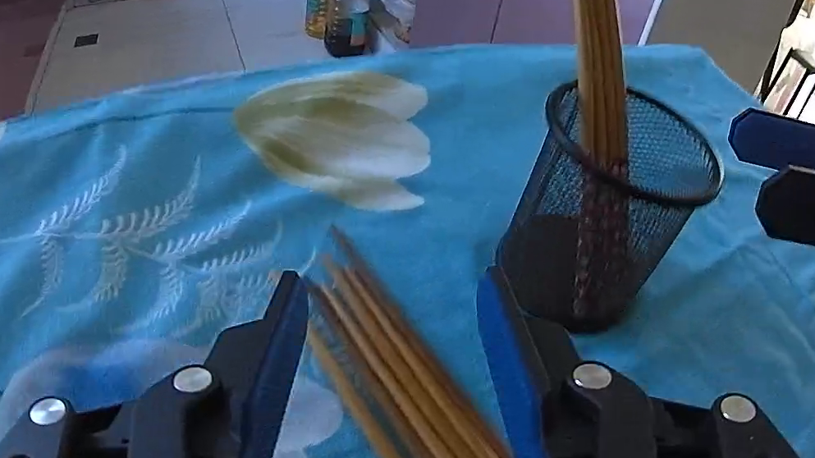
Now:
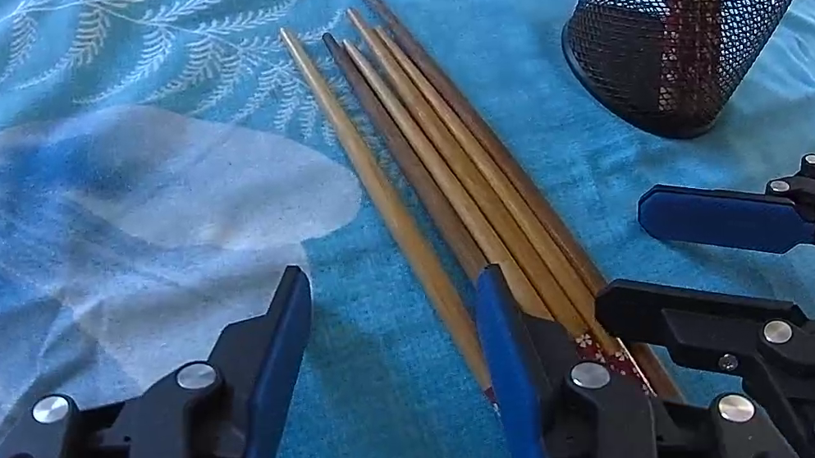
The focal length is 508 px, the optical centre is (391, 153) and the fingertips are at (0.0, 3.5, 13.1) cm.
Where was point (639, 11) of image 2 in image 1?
[559, 227]
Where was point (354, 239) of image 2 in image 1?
[340, 444]
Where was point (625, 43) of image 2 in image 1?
[546, 263]
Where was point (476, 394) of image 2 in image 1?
out of view
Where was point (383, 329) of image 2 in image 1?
out of view
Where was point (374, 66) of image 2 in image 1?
[344, 305]
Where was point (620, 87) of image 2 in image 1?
[541, 300]
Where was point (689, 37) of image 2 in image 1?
[598, 256]
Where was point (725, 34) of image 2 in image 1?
[630, 248]
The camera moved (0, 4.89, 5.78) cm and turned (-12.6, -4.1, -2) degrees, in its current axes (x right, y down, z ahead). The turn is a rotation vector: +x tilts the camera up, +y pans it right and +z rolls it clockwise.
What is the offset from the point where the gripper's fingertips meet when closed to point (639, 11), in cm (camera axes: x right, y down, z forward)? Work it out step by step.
In image 1: (559, 227)
Lens distortion: too large to triangulate
Depth ≈ 16.2 cm
Right of the camera ≈ 9.0 cm
Down from the camera ≈ -5.1 cm
From the fingertips = (right, down, depth) - fingertips = (9.0, -5.1, 16.2) - (0.0, 3.5, 13.1) = (9.0, -8.6, 3.1) cm
Between the fingers? no
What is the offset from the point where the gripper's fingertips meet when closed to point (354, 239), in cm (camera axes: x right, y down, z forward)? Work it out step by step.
In image 1: (340, 444)
Lens distortion: too large to triangulate
Depth ≈ 13.8 cm
Right of the camera = (x - centre x) × depth / focal length = (354 - 391) × 13.8 / 508 = -1.0 cm
Down from the camera = (y - centre y) × depth / focal length = (239 - 153) × 13.8 / 508 = 2.3 cm
From the fingertips = (right, down, depth) - fingertips = (-1.0, 2.3, 13.8) - (0.0, 3.5, 13.1) = (-1.0, -1.2, 0.7) cm
Between the fingers? maybe
